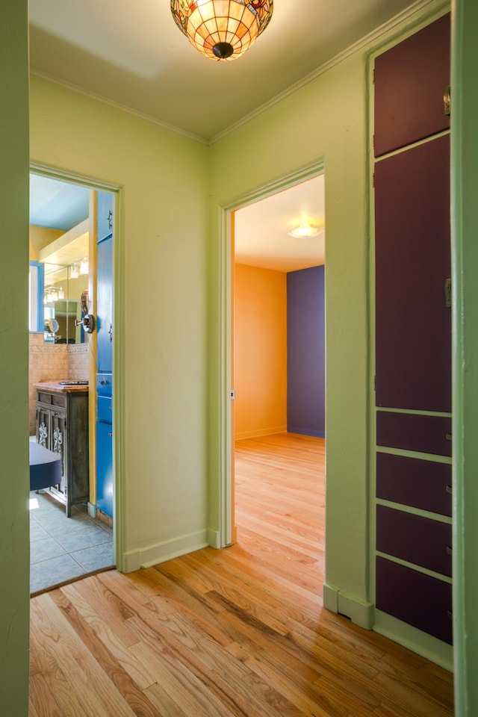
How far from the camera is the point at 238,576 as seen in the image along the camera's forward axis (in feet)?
7.64

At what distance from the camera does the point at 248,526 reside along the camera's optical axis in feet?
9.91

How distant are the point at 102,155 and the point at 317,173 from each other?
1187 mm

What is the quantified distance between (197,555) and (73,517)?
123 centimetres

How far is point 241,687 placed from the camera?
1.53 m

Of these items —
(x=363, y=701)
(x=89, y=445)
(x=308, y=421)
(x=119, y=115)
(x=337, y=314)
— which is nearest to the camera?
(x=363, y=701)

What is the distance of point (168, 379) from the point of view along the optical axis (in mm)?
2586

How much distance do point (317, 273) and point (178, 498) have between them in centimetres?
491

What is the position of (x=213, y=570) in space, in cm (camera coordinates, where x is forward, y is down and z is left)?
(239, 121, 14)

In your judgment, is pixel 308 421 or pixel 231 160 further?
pixel 308 421

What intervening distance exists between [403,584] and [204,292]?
195cm

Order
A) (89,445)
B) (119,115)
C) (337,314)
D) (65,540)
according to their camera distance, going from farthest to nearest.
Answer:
(89,445) → (65,540) → (119,115) → (337,314)

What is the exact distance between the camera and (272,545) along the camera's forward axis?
8.91 ft

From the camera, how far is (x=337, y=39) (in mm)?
1871

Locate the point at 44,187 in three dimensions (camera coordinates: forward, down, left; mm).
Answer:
(3748, -1534, 1741)

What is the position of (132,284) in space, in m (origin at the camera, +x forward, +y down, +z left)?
(2.43, -0.43, 0.62)

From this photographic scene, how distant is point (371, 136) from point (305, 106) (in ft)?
1.60

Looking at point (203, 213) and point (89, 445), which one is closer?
point (203, 213)

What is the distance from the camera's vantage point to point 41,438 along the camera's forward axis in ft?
12.5

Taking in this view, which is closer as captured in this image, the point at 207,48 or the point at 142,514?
the point at 207,48

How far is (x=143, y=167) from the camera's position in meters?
2.49

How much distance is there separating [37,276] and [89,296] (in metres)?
1.79

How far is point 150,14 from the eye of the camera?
68.1 inches
